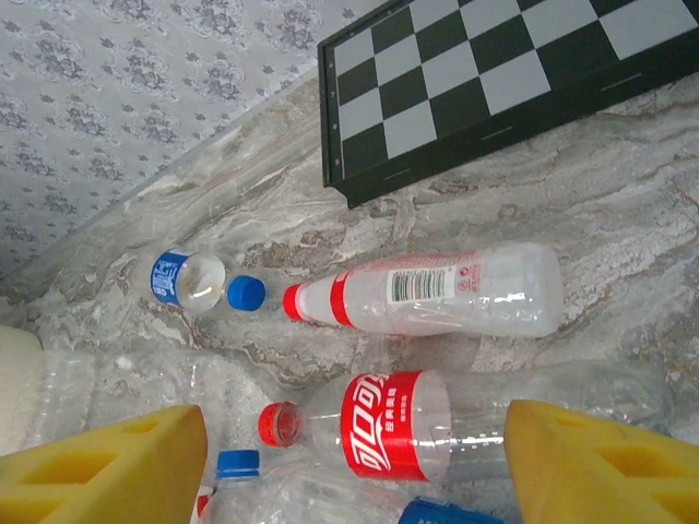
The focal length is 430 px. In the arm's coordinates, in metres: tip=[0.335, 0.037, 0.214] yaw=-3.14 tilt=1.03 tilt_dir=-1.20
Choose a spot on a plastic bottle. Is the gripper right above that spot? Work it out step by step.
Plastic bottle: at (430, 426)
Spot straight below the gripper: (534, 459)
Offset right in the image ≈ -0.038 m
Offset up in the image ≈ 0.015 m
Image right, in the arm's axes = (cos(yaw), sin(yaw)) = (cos(-3.14), sin(-3.14)) = (-1.000, -0.002)
Image up, in the arm's axes = (-sin(yaw), cos(yaw)) = (0.002, -1.000)
Move = offset right × image right + offset up × image up = -0.038 × (-1.000, -0.002) + 0.015 × (0.002, -1.000) = (0.038, -0.015) m
New position = tip + move = (0.335, 0.037) + (0.038, -0.015) = (0.373, 0.022) m
Length of the move = √(0.038² + (-0.015)²) = 0.041 m
Lined up (within 0.02 m)? 0.041 ≥ 0.02, so no
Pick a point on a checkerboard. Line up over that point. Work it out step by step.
Checkerboard: at (426, 70)
Spot straight below the gripper: (534, 459)
Offset right in the image ≈ -0.016 m
Offset up in the image ≈ 0.282 m
Image right, in the arm's axes = (cos(yaw), sin(yaw)) = (cos(-3.14), sin(-3.14)) = (-1.000, -0.002)
Image up, in the arm's axes = (-sin(yaw), cos(yaw)) = (0.002, -1.000)
Move = offset right × image right + offset up × image up = -0.016 × (-1.000, -0.002) + 0.282 × (0.002, -1.000) = (0.017, -0.282) m
New position = tip + move = (0.335, 0.037) + (0.017, -0.282) = (0.352, -0.245) m
Length of the move = √(0.017² + (-0.282)²) = 0.283 m
Lined up to begin with (within 0.02 m)? 0.283 ≥ 0.02, so no
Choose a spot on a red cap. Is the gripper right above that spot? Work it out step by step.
Red cap: at (277, 425)
Spot straight below the gripper: (534, 459)
Offset right in the image ≈ -0.156 m
Offset up in the image ≈ 0.026 m
Image right, in the arm's axes = (cos(yaw), sin(yaw)) = (cos(-3.14), sin(-3.14)) = (-1.000, -0.002)
Image up, in the arm's axes = (-sin(yaw), cos(yaw)) = (0.002, -1.000)
Move = offset right × image right + offset up × image up = -0.156 × (-1.000, -0.002) + 0.026 × (0.002, -1.000) = (0.156, -0.026) m
New position = tip + move = (0.335, 0.037) + (0.156, -0.026) = (0.491, 0.011) m
Length of the move = √(0.156² + (-0.026)²) = 0.158 m
Lined up (within 0.02 m)? 0.158 ≥ 0.02, so no
